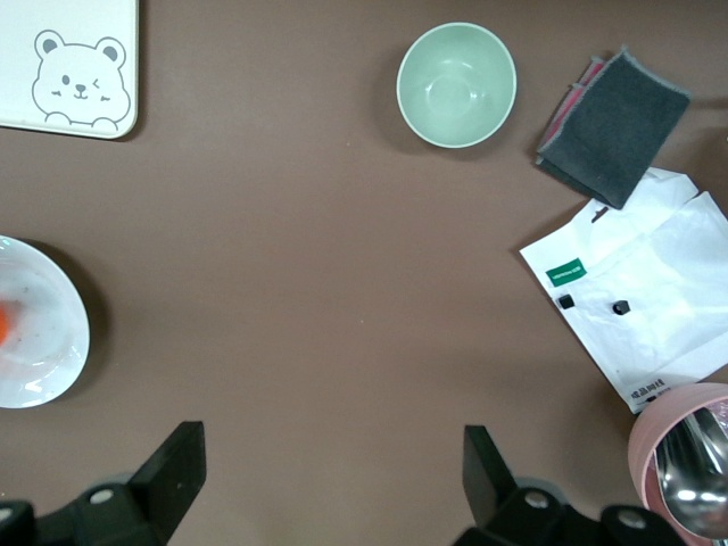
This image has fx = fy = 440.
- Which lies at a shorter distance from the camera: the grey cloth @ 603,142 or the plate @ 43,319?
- The grey cloth is closer to the camera.
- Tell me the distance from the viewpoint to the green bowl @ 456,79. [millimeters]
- About 483 mm.
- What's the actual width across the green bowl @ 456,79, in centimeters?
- 12.1 cm or so.
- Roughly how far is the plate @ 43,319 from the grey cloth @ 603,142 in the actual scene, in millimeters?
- ~717 mm
